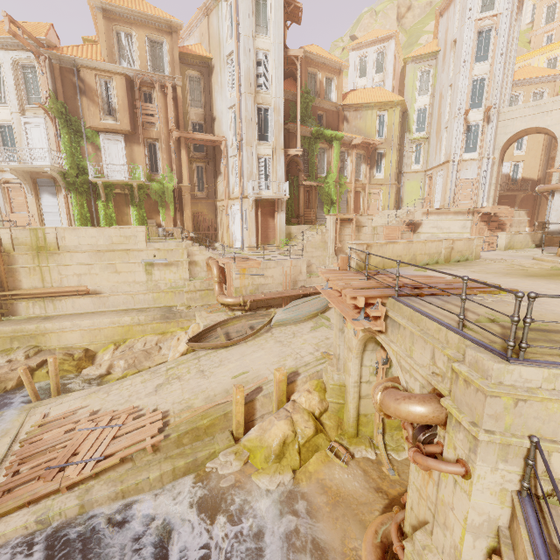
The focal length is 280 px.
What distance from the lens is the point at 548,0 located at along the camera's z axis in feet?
121

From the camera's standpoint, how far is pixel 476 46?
2539 cm

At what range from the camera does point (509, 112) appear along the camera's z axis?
25438 millimetres

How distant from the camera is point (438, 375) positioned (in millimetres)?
5285

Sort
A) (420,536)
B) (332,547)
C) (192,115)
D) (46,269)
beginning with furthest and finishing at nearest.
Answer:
(192,115) > (46,269) > (332,547) > (420,536)

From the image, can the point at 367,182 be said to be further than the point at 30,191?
Yes

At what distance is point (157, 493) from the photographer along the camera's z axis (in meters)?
9.51

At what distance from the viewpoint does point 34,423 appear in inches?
481

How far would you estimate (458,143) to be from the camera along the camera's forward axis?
88.1 feet

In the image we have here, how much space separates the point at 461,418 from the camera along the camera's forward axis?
4.29m

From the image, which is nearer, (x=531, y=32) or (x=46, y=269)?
(x=46, y=269)

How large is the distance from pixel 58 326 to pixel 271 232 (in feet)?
54.2

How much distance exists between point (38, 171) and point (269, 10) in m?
21.1

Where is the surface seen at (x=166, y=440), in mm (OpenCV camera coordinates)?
(-4104, 5815, 10141)

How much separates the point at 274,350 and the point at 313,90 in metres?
28.3

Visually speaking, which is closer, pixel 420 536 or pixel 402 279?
pixel 420 536

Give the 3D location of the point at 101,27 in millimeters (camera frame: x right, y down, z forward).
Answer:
(-12917, -18313, 20312)

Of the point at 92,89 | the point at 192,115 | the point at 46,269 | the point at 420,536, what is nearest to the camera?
the point at 420,536

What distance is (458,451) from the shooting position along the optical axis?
4516 millimetres

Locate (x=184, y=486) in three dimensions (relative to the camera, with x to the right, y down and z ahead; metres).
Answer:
(-3.33, 7.19, 9.73)

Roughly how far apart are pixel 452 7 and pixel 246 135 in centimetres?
2537

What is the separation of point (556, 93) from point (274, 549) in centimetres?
4750

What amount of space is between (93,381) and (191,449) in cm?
943
